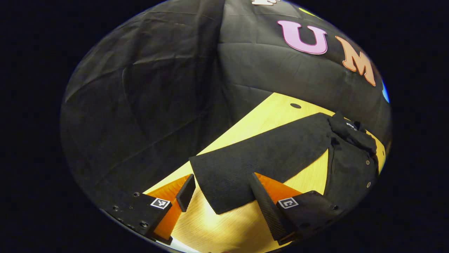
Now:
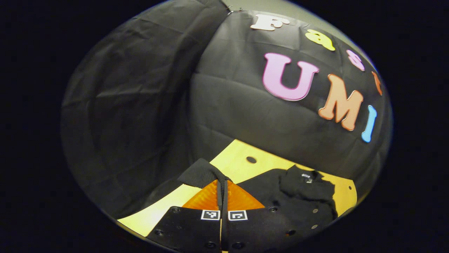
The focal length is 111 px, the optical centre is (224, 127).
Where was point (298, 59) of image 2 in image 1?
[306, 24]
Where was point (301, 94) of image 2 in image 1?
[322, 49]
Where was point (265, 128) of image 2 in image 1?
[299, 80]
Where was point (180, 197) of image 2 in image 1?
[237, 131]
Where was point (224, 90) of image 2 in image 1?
[252, 51]
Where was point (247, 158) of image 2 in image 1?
[291, 104]
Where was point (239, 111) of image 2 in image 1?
[272, 67]
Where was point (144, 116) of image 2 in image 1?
[183, 78]
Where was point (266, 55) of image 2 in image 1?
[279, 22]
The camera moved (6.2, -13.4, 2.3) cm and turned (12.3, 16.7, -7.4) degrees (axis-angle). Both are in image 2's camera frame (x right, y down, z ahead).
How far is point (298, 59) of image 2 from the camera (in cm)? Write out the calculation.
Same point in image 1: (306, 24)
Lens distortion: too large to triangulate
Depth by eye ≈ 40.5 cm
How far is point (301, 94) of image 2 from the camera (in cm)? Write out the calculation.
Same point in image 1: (322, 49)
Lens distortion: too large to triangulate
Depth by eye ≈ 45.9 cm
